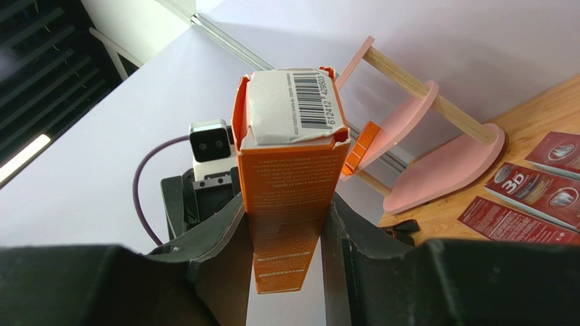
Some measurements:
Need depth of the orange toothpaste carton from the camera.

9.5 cm

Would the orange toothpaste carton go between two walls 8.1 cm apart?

yep

